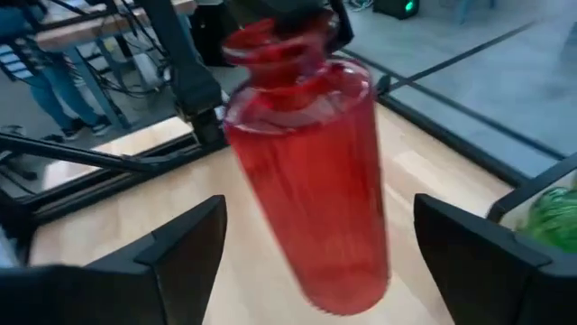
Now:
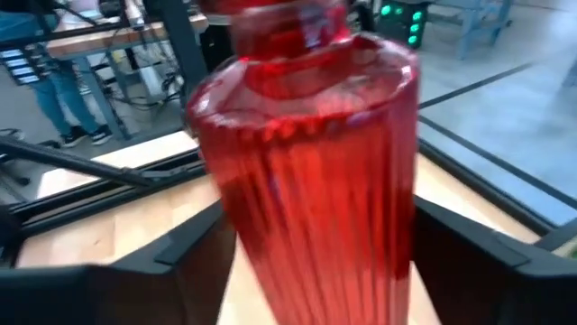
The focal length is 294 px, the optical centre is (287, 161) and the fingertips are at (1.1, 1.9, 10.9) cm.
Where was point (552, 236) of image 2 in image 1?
[523, 189]
